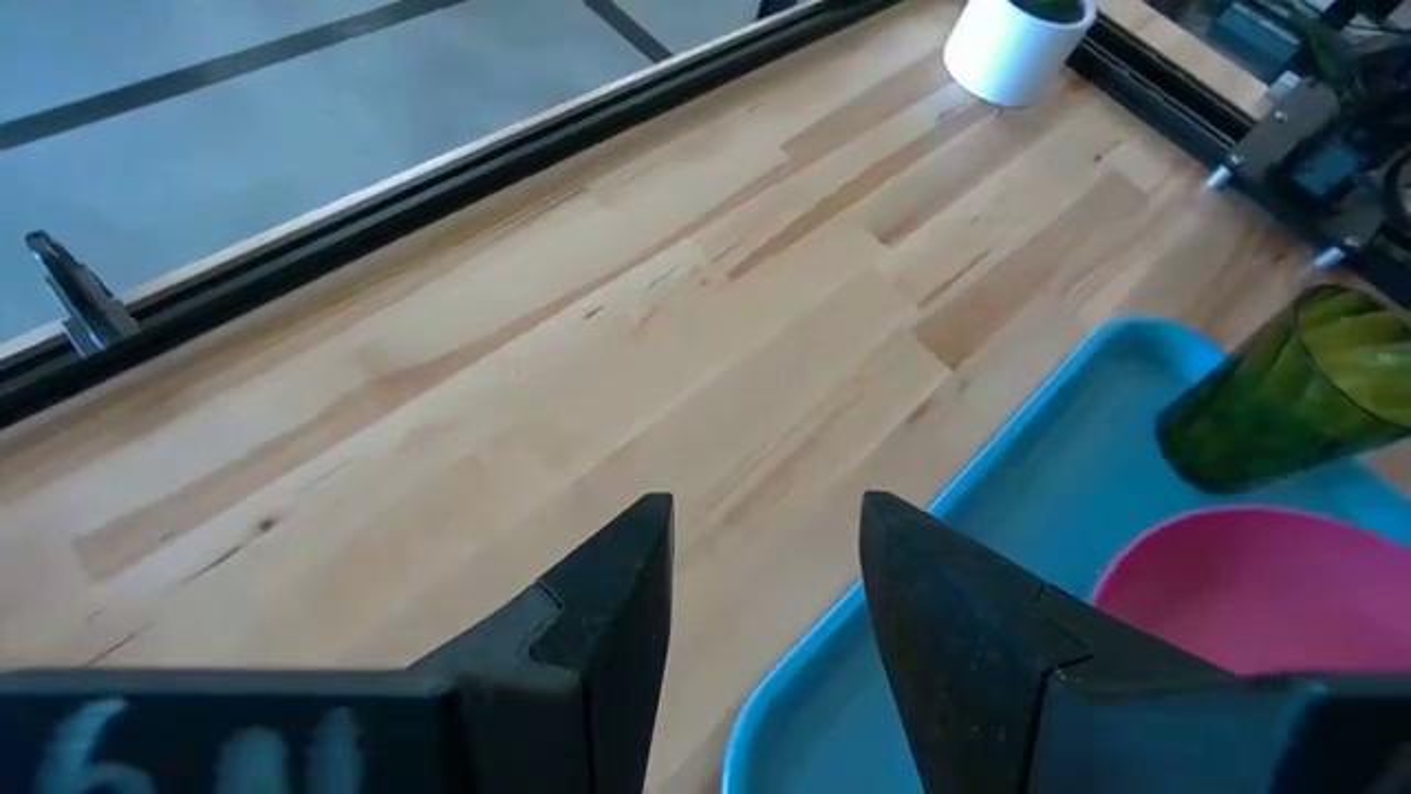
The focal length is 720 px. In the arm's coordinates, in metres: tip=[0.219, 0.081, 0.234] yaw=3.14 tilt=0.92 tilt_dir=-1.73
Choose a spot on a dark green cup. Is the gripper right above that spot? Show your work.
Dark green cup: at (1301, 404)
Going straight down, the gripper lands at: (626, 738)
Gap right in the image ≈ 0.333 m
Gap up in the image ≈ 0.154 m
Image right, in the arm's axes = (cos(yaw), sin(yaw)) = (cos(3.14), sin(3.14)) = (-1.000, 0.002)
Image up, in the arm's axes = (-sin(yaw), cos(yaw)) = (-0.002, -1.000)
Move = gap right × image right + gap up × image up = 0.333 × (-1.000, 0.002) + 0.154 × (-0.002, -1.000) = (-0.333, -0.153) m
New position = tip + move = (0.219, 0.081) + (-0.333, -0.153) = (-0.114, -0.072) m
Distance to move = √((-0.333)² + (-0.153)²) = 0.366 m
Lined up (within 0.02 m)? 0.366 ≥ 0.02, so no
